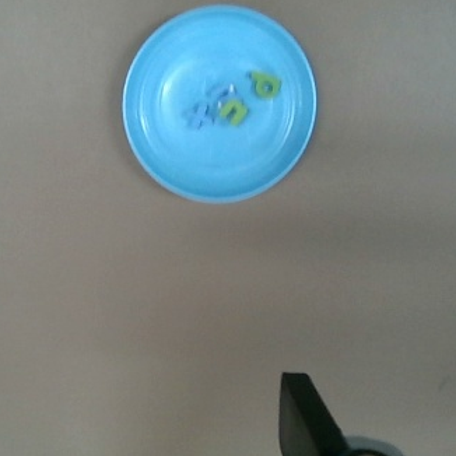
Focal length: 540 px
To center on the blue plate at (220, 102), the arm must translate right.
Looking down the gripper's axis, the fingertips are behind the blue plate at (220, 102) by 421 millimetres.
